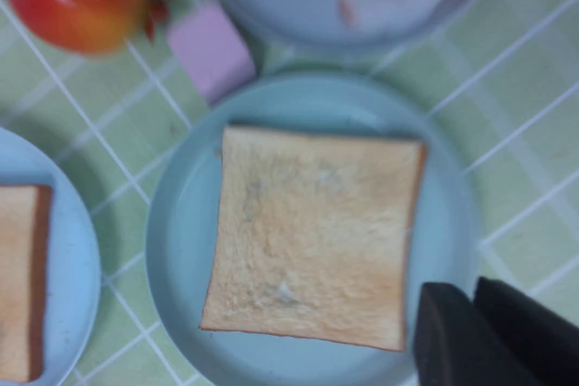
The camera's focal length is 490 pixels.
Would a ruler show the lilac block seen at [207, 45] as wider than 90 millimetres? nope
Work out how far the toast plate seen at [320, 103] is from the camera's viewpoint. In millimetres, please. 292 millimetres
